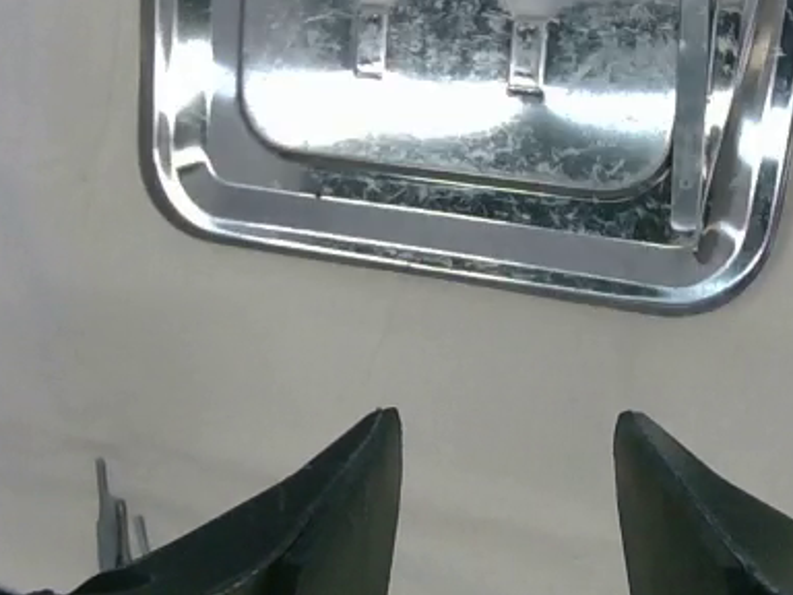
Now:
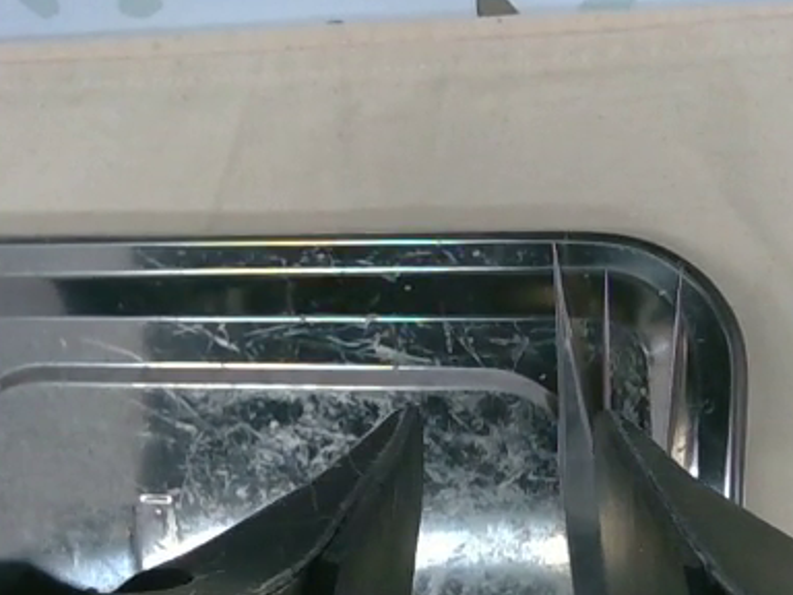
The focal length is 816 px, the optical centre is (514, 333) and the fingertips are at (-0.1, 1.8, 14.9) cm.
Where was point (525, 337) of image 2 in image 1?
out of view
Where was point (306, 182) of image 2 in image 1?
out of view
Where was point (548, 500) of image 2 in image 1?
[666, 48]
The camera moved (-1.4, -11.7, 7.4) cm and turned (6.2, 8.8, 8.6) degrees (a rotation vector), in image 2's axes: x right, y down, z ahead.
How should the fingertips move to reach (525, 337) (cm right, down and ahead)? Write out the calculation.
In image 1: out of view, so can't triangulate
Depth ~ 20.0 cm
Right of the camera = (x - centre x) * depth / focal length = (525 - 514) * 20.0 / 816 = 0.3 cm
Down from the camera = (y - centre y) * depth / focal length = (337 - 333) * 20.0 / 816 = 0.1 cm
Offset = (right, down, depth) - fingertips = (0.3, 0.1, 20.0) - (-0.1, 1.8, 14.9) = (0.4, -1.7, 5.1) cm
Would closing now pinch that exact spot? no
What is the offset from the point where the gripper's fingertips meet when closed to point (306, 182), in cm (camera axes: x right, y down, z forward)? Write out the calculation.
In image 1: out of view, so can't triangulate
Depth ~ 20.1 cm
Right of the camera = (x - centre x) * depth / focal length = (306 - 514) * 20.1 / 816 = -5.1 cm
Down from the camera = (y - centre y) * depth / focal length = (182 - 333) * 20.1 / 816 = -3.7 cm
Offset = (right, down, depth) - fingertips = (-5.1, -3.7, 20.1) - (-0.1, 1.8, 14.9) = (-5.0, -5.5, 5.2) cm
Would closing now pinch that exact spot? no
